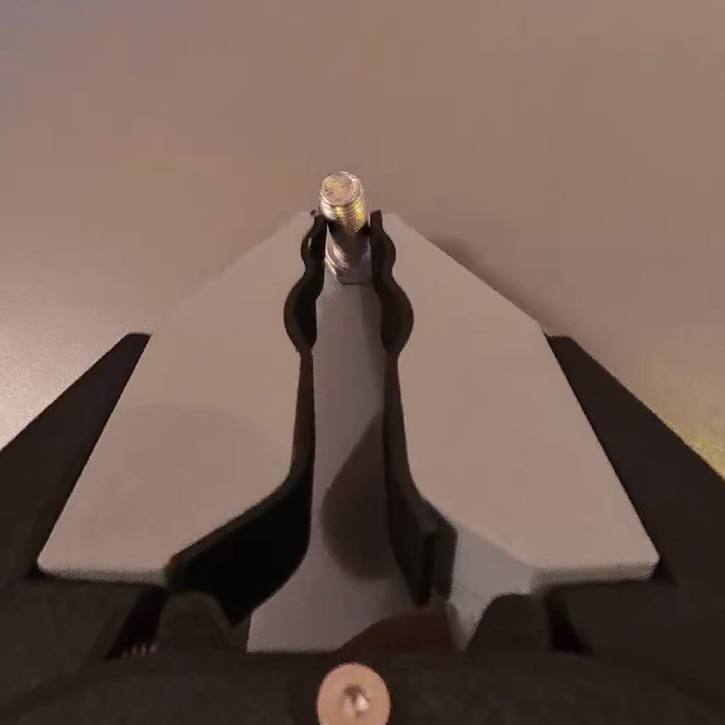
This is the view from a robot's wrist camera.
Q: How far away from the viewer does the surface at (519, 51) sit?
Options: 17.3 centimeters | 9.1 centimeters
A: 17.3 centimeters
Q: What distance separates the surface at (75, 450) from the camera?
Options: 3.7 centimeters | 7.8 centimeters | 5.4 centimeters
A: 7.8 centimeters
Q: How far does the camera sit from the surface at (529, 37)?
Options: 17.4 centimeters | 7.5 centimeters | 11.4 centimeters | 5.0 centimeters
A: 17.4 centimeters
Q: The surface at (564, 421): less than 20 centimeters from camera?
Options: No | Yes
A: Yes
